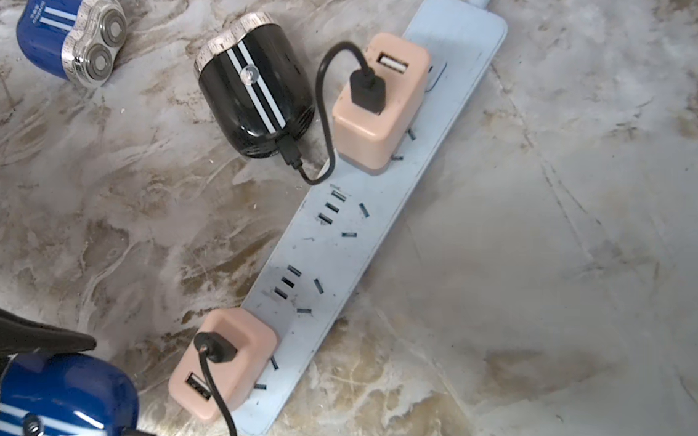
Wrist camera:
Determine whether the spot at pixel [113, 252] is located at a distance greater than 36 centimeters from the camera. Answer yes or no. No
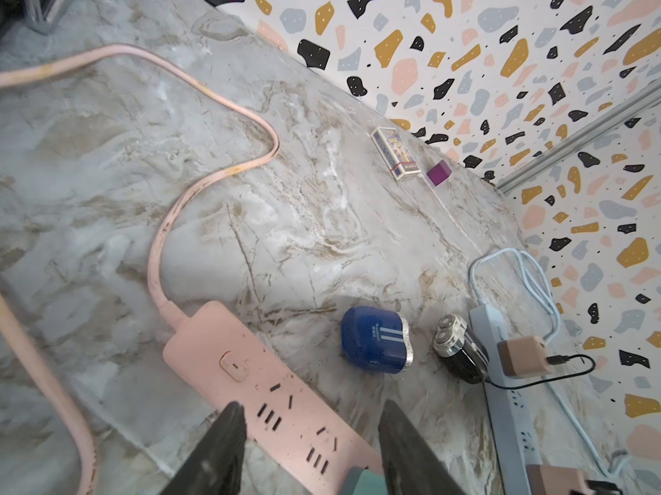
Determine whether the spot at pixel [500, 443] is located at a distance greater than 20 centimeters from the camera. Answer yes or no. Yes
